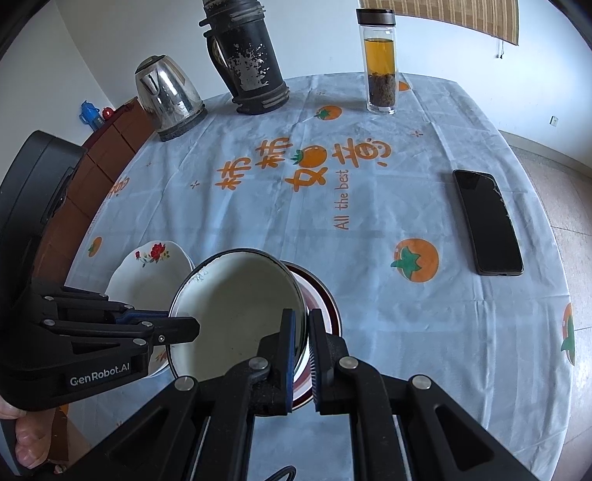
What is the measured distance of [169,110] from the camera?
0.50 meters

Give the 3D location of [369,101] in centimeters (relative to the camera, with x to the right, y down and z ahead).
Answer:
(14.4, -27.7, 39.8)

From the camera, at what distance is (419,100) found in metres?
0.41

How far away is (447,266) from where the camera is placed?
8.74 inches

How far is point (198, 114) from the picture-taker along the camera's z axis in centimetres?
55.4

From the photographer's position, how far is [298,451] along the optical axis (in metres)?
0.16

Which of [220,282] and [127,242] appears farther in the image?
[127,242]

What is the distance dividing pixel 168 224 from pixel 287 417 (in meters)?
0.33

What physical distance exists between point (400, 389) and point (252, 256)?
125mm

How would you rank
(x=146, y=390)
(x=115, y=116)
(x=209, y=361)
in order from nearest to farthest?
(x=209, y=361) < (x=146, y=390) < (x=115, y=116)

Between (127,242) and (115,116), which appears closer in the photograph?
(127,242)

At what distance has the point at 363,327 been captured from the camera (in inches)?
8.35

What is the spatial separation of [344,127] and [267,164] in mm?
156

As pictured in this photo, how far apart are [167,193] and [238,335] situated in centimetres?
35.6

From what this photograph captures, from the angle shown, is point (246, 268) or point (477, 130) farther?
point (477, 130)

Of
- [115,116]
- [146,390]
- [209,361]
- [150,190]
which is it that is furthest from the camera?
[115,116]

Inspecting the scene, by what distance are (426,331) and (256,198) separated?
10.72 inches

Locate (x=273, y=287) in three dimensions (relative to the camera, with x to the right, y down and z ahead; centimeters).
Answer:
(-1.5, 3.2, 16.1)

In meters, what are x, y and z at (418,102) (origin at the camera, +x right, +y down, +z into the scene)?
(0.265, -0.308, 0.409)

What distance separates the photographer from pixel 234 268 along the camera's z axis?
0.562ft

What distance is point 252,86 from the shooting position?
0.43 metres

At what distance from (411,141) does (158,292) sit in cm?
44.1

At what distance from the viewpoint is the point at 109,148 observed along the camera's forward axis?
1.56 m
